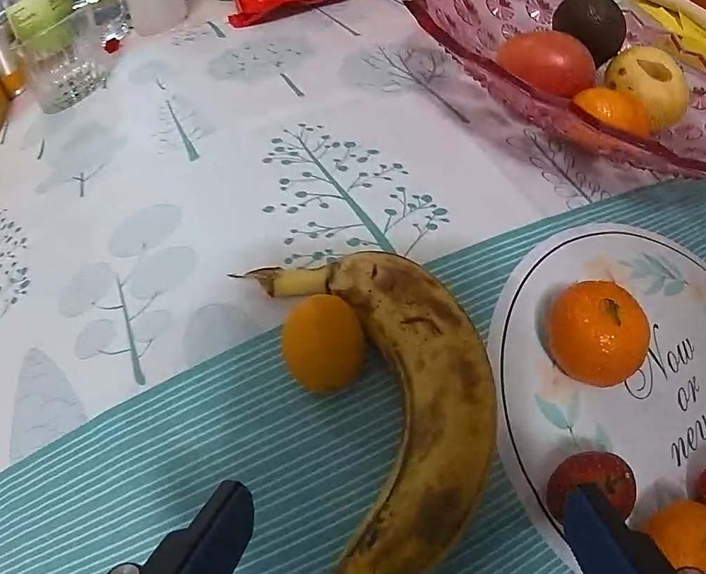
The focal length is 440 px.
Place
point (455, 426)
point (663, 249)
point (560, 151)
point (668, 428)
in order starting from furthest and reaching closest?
point (560, 151), point (663, 249), point (668, 428), point (455, 426)

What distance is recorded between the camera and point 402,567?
110 millimetres

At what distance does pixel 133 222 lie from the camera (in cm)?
22.3

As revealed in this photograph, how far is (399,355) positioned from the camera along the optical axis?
5.99 inches

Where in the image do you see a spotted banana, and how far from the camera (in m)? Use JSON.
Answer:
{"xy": [433, 428], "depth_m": 0.133}

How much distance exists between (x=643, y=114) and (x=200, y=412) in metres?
0.298

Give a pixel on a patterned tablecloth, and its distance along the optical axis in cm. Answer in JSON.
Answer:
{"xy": [137, 189], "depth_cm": 23.8}

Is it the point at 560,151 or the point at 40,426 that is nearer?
the point at 40,426

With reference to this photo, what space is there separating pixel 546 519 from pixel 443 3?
1.080ft

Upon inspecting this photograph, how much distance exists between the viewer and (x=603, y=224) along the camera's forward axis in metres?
0.219

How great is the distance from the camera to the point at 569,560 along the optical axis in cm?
12.7

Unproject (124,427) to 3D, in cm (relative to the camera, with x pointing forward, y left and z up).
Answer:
(16.1, 10.0, -5.5)

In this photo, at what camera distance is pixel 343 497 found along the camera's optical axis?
0.146m

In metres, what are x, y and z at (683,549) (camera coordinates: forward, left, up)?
(0.099, -0.117, -0.089)

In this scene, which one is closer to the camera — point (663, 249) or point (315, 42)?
point (663, 249)

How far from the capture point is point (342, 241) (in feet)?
0.686

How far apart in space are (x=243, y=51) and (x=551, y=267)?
0.304 m

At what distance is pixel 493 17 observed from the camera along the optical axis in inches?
11.80

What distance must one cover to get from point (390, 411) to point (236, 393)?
63 millimetres
